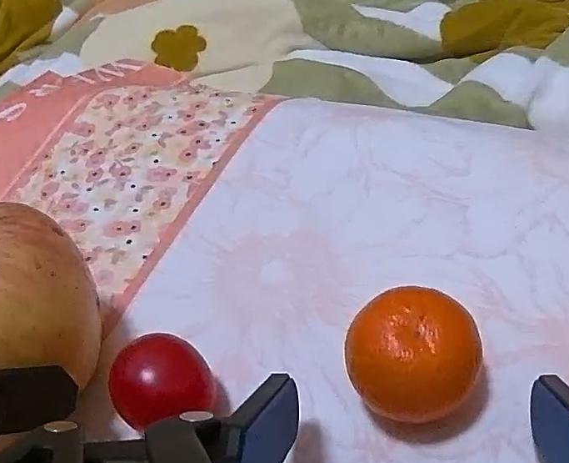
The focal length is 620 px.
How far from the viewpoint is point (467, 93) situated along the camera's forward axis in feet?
1.595

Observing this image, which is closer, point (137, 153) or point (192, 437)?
point (192, 437)

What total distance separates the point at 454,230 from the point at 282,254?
6.2cm

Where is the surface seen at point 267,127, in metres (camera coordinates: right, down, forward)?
(-0.008, -0.047, 0.278)

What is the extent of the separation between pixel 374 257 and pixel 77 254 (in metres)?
0.100

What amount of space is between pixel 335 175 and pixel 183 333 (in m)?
0.087

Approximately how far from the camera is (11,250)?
170 mm

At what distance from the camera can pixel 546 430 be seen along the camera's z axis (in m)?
0.111

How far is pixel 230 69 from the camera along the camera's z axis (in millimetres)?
675

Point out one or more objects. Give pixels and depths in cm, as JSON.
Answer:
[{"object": "mandarin", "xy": [412, 353], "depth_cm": 15.2}]

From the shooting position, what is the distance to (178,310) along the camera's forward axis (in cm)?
21.7

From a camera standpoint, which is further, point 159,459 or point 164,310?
point 164,310

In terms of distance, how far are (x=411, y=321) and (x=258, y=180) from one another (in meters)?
0.116

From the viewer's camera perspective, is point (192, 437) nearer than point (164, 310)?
Yes

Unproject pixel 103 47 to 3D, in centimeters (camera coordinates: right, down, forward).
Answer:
(-22.9, -22.3, 72.1)

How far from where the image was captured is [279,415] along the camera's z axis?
0.125 meters

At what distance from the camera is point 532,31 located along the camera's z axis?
1.880 feet

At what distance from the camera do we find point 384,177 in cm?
23.9
